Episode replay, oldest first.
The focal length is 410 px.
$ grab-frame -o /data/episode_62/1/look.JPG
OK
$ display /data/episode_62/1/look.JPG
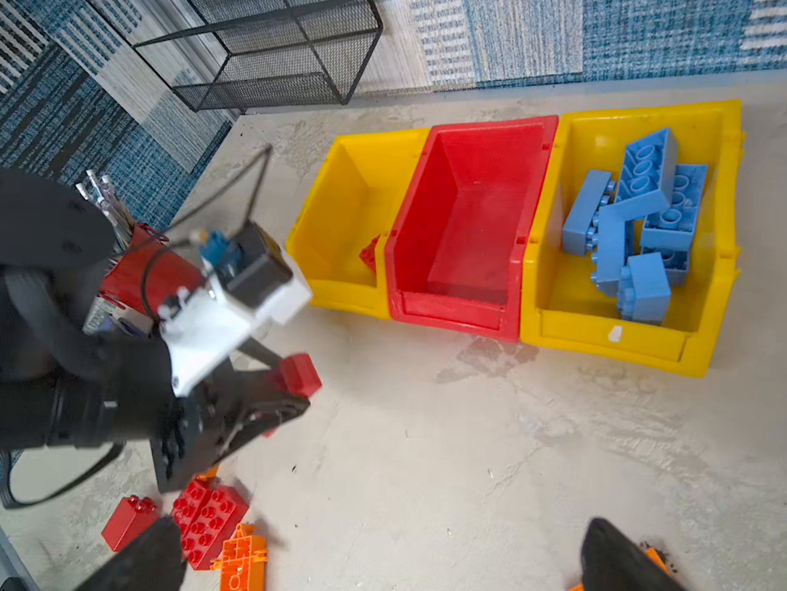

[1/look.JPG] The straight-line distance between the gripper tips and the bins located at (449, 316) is 278 mm.
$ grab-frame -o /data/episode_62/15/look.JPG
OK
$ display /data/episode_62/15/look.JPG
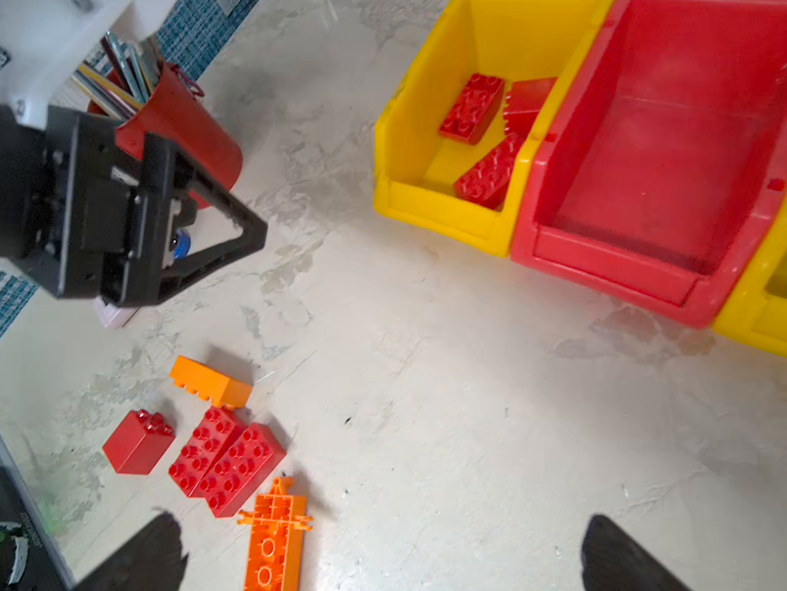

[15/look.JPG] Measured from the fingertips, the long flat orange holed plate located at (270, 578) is 236 mm away.
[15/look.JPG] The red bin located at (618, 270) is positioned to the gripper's right.
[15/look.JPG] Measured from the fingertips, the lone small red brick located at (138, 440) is 329 mm away.
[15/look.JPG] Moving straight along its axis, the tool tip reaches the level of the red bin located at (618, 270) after 179 mm.
